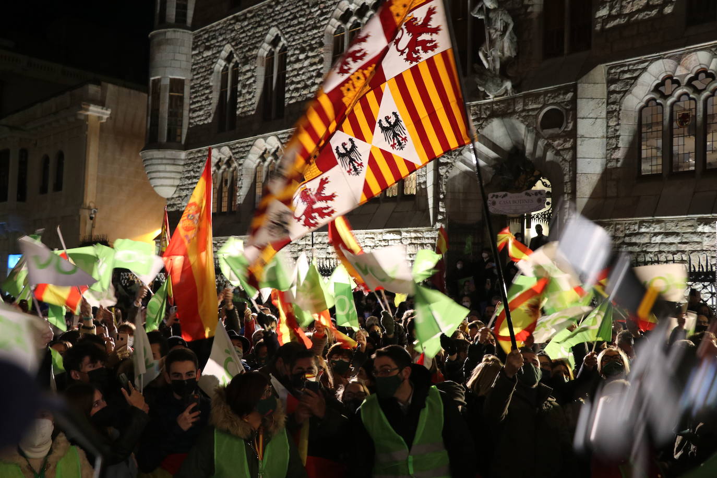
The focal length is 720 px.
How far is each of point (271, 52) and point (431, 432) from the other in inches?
718

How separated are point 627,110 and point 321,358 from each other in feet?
28.2

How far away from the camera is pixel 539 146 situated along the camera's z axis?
43.7ft

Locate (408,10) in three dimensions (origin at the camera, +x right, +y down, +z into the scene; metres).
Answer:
(0.36, -1.65, 5.23)

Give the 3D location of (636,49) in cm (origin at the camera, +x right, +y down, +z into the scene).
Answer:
(463, -315, 1205)

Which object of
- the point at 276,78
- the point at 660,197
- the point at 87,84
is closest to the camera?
the point at 660,197

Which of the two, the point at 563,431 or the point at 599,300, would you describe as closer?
the point at 563,431

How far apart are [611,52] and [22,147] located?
26.0 metres

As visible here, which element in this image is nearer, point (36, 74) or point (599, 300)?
point (599, 300)

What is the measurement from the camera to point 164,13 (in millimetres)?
23531

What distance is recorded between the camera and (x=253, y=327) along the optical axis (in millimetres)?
9688

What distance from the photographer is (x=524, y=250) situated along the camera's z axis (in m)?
9.18

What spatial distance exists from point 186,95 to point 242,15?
355 cm

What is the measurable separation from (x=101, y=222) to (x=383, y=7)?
76.7 ft

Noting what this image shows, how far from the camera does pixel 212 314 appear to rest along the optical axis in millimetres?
6473

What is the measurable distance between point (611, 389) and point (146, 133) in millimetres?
21973

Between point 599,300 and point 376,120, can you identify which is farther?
point 599,300

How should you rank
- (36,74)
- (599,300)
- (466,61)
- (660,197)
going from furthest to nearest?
1. (36,74)
2. (466,61)
3. (660,197)
4. (599,300)

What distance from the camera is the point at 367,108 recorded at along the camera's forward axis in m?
5.49

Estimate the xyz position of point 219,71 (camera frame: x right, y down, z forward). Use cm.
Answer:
(-431, -518, 2241)

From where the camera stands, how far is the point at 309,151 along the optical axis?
4867 mm

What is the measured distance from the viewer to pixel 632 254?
1188cm

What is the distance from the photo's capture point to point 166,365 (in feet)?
12.8
